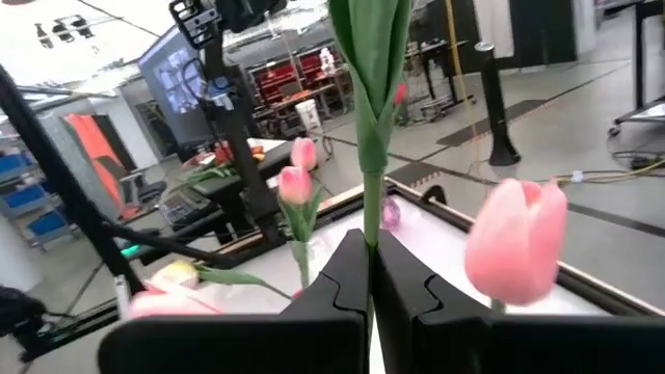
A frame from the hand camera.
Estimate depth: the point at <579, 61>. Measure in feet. 17.1 feet
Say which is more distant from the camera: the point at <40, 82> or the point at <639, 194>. the point at <40, 82>
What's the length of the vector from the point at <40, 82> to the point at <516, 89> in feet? 22.0 feet
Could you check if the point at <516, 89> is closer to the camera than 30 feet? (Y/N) Y
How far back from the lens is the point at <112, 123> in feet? 15.6 feet
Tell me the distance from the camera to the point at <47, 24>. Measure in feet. 14.1 feet
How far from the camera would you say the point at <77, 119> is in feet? 13.3 feet
